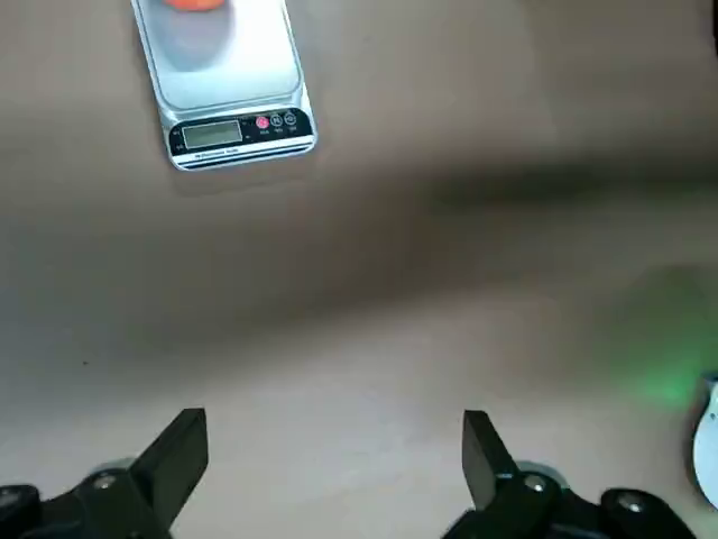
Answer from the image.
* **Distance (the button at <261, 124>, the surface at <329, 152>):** 77 mm
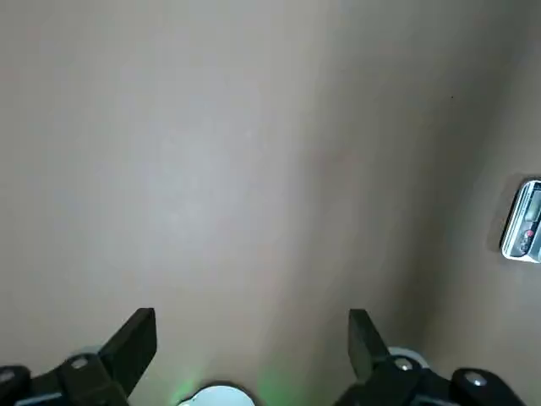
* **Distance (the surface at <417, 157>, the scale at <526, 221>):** 231 mm
